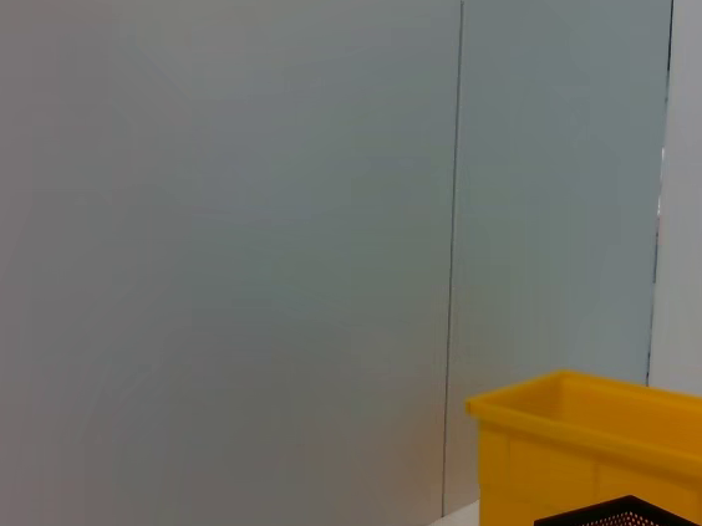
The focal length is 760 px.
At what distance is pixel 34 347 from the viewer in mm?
369

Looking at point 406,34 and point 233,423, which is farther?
point 406,34

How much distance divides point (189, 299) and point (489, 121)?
1.053 ft

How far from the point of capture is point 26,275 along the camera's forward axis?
0.363 m

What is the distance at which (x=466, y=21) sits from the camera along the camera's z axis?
1.961 ft

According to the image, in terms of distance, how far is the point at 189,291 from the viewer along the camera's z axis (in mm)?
430

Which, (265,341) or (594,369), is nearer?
(265,341)

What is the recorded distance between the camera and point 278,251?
0.476 m

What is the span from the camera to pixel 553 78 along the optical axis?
70.2cm

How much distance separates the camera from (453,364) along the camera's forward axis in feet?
2.046

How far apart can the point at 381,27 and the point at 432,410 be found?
0.296m

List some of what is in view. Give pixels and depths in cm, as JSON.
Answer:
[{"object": "bin", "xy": [600, 464], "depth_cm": 47.5}]

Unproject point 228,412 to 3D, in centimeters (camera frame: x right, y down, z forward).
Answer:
(-7.4, 9.0, 45.8)

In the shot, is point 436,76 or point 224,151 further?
point 436,76

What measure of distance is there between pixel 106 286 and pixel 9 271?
5.0 centimetres

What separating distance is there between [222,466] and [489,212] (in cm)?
31.7

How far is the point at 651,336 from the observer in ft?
3.003

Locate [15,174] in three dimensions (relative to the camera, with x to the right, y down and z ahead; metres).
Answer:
(-0.156, -0.041, 0.355)
